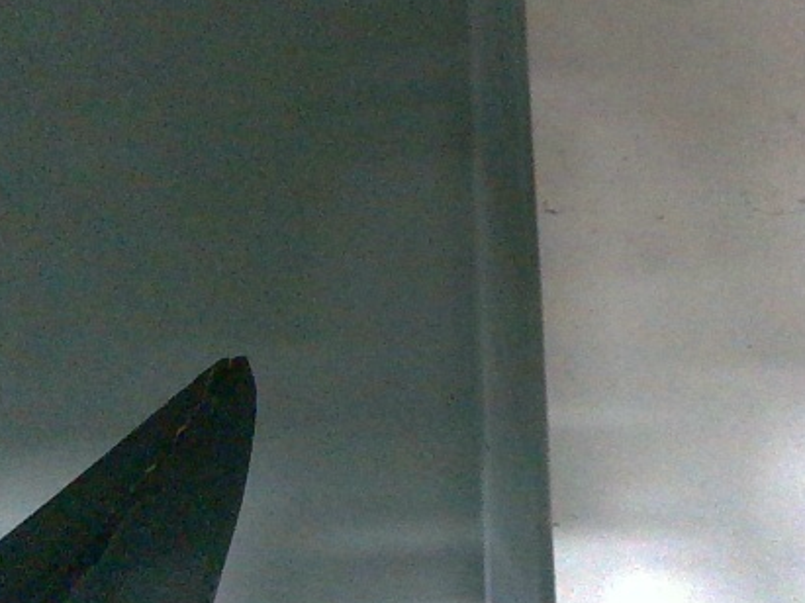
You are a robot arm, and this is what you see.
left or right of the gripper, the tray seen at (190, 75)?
Left

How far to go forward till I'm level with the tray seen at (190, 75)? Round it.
0.05 m

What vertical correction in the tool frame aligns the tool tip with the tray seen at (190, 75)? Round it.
Up 0.02 m

